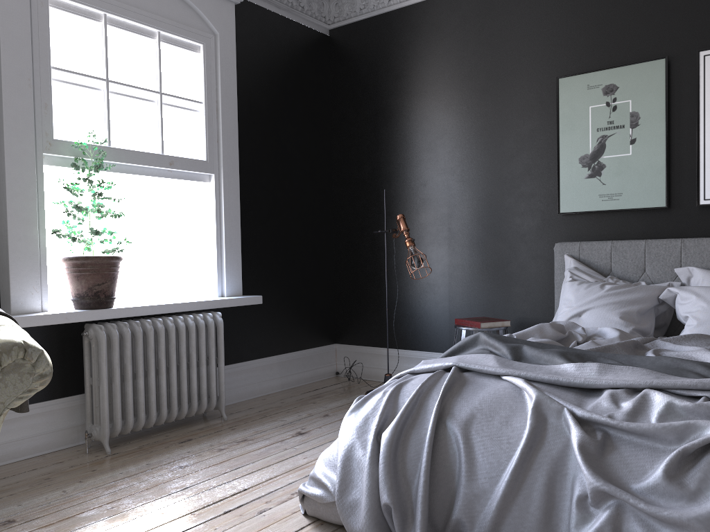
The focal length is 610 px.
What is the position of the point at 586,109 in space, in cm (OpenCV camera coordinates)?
(177, -129, 470)

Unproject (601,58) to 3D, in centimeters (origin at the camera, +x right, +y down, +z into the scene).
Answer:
(187, -167, 467)

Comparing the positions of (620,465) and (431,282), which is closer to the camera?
(620,465)

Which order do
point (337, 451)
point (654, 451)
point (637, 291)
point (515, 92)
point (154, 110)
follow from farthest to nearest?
point (515, 92) → point (154, 110) → point (637, 291) → point (337, 451) → point (654, 451)

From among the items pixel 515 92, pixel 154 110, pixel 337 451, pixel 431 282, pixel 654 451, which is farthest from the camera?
pixel 431 282

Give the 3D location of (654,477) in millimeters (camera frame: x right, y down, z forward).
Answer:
(954, 635, 1955)

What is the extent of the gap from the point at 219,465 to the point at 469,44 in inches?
157

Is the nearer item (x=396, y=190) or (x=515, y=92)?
(x=515, y=92)

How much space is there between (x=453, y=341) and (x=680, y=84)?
2671mm

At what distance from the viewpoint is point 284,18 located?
5.71 m

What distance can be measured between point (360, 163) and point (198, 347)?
256 centimetres

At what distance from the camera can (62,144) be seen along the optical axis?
3920 millimetres

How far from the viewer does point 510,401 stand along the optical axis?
2.47 m

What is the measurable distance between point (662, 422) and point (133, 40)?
409 centimetres

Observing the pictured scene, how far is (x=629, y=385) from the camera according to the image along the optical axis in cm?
235

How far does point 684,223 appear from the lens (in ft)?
14.3

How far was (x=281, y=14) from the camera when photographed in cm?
568

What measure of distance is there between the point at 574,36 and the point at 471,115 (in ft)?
3.28

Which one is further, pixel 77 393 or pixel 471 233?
pixel 471 233

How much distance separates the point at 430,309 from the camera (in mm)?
5645

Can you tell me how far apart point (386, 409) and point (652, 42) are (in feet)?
11.6

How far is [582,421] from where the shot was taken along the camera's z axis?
2228mm

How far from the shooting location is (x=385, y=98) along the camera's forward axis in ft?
19.2
